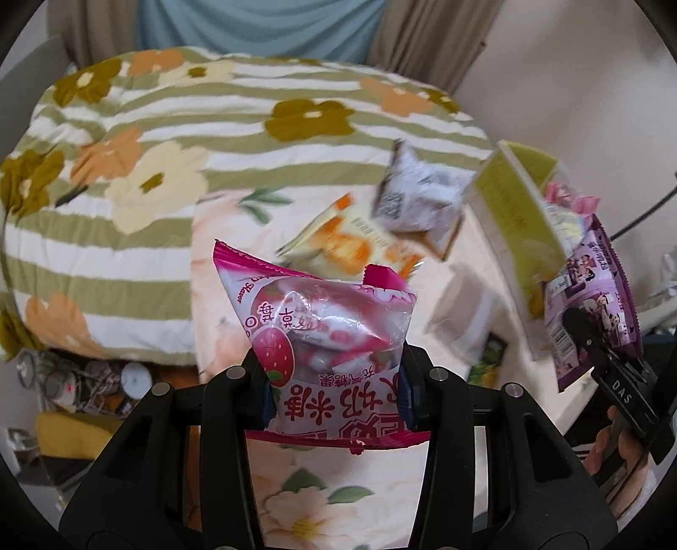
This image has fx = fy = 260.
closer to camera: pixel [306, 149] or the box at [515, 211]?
The box at [515, 211].
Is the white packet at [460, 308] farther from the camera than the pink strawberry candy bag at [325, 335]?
Yes.
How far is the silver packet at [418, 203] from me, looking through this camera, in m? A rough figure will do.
0.27 meters.
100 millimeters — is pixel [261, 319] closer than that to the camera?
Yes.
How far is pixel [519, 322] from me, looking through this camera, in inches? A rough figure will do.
12 inches.
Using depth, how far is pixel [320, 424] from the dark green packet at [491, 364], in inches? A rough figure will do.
11 inches.
